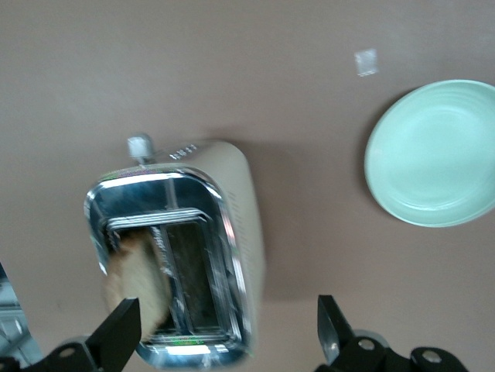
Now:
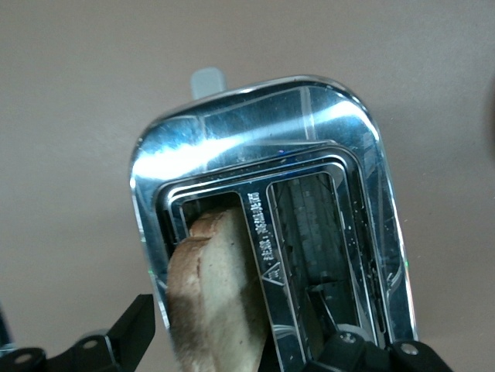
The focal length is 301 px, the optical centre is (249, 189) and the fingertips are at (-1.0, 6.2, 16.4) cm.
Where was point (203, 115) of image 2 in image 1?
[126, 186]
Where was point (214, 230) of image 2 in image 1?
[133, 248]
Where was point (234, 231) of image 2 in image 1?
[144, 248]
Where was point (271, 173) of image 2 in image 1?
[165, 220]
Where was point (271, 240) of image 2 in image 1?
[166, 252]
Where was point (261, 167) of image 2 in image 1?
[160, 216]
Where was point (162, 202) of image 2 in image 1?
[105, 227]
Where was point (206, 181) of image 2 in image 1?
[130, 221]
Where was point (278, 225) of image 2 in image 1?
[169, 246]
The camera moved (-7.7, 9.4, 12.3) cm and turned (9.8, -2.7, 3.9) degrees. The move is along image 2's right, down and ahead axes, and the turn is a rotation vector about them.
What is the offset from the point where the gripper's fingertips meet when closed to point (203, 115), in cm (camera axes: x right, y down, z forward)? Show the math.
In image 1: (126, 186)
Lens distortion: small
Without the rotation = (126, 186) rotated by (-9.8, 2.7, -3.9) degrees = (142, 245)
Shift in y = 245 - 115 = 130 px
Pixels from centre = 245 - 189 = 56 px
Depth = (focal length * move down - pixels from centre * move ahead) / shift = (301 * 9.4 - 56 * 12.3) / 130 = (2829.4 - 688.8) / 130 = 2140.6 / 130 = 16.5 cm
Right of the camera = (x - centre x) * depth / focal length = (203 - 249) * 16.5 / 301 = -2.5 cm
Down from the camera = (y - centre y) * depth / focal length = (115 - 189) * 16.5 / 301 = -4.1 cm
Offset = (right, down, depth) - fingertips = (-2.5, -4.1, 16.5) - (-1.0, 6.2, 16.4) = (-1.5, -10.3, 0.1) cm
Between the fingers? no
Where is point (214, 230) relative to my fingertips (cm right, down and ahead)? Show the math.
In image 1: (133, 248)
Lens distortion: small
Without the rotation = (133, 248) rotated by (-9.8, 2.7, -3.9) degrees = (150, 310)
Shift in y = 310 - 230 = 80 px
Pixels from centre = 310 - 189 = 121 px
Depth = (focal length * move down - pixels from centre * move ahead) / shift = (301 * 9.4 - 121 * 12.3) / 80 = (2829.4 - 1488.3) / 80 = 1341.1 / 80 = 16.8 cm
Right of the camera = (x - centre x) * depth / focal length = (214 - 249) * 16.8 / 301 = -2.0 cm
Down from the camera = (y - centre y) * depth / focal length = (230 - 189) * 16.8 / 301 = 2.3 cm
Offset = (right, down, depth) - fingertips = (-2.0, 2.3, 16.8) - (-1.0, 6.2, 16.4) = (-1.0, -3.9, 0.4) cm
Between the fingers? no
